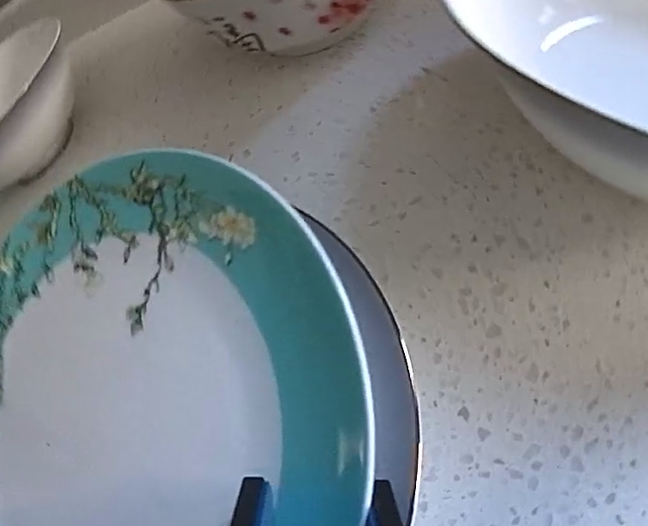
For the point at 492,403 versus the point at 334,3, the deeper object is the point at 334,3.
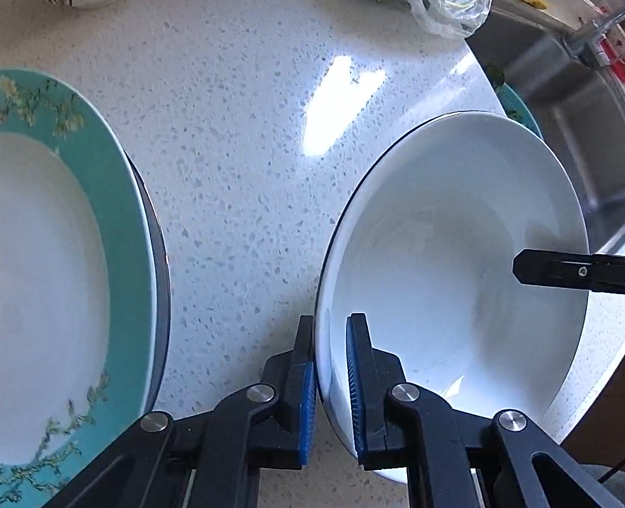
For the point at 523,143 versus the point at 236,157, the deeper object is the point at 236,157.
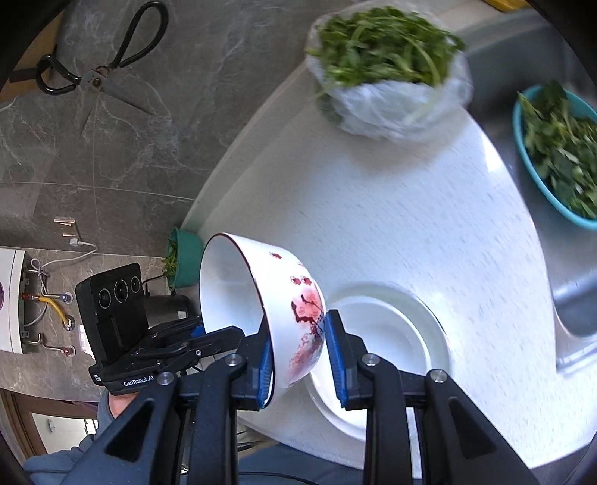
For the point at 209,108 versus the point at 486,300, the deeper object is the point at 209,108.
